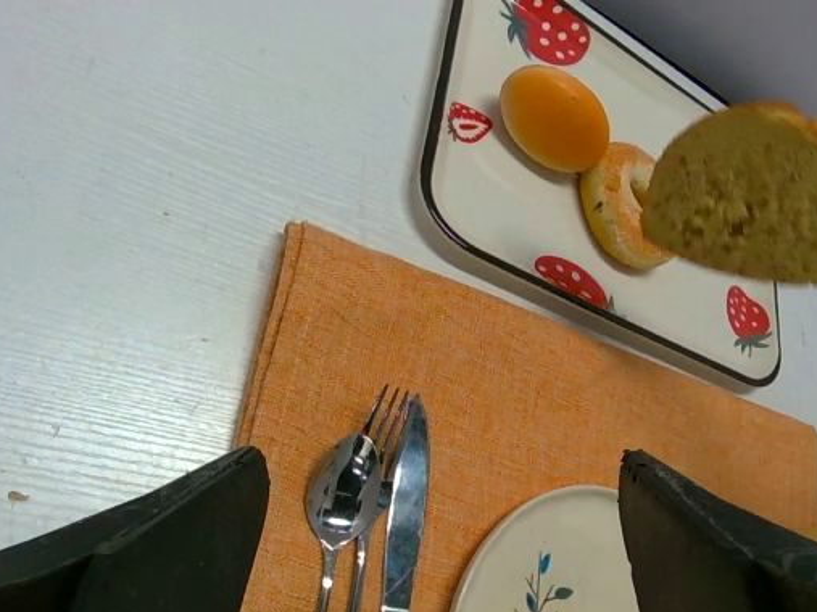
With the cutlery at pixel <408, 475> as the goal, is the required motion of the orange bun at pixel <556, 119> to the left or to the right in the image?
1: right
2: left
2
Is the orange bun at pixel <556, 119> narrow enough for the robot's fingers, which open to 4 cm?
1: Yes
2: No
2
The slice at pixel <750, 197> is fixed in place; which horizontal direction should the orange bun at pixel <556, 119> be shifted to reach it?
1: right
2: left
1
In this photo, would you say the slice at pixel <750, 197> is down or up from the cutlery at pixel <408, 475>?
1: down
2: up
2
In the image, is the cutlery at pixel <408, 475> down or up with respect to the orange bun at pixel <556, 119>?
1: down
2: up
1
